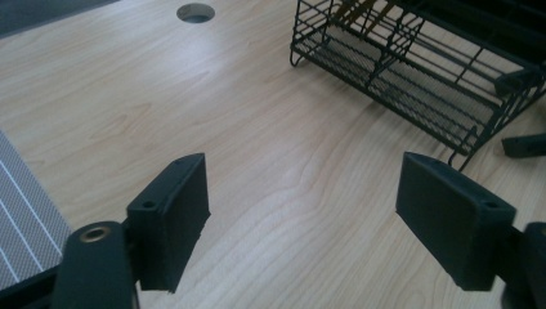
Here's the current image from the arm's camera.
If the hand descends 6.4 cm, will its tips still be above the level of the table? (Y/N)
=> Y.
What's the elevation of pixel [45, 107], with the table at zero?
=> 0.0 cm.
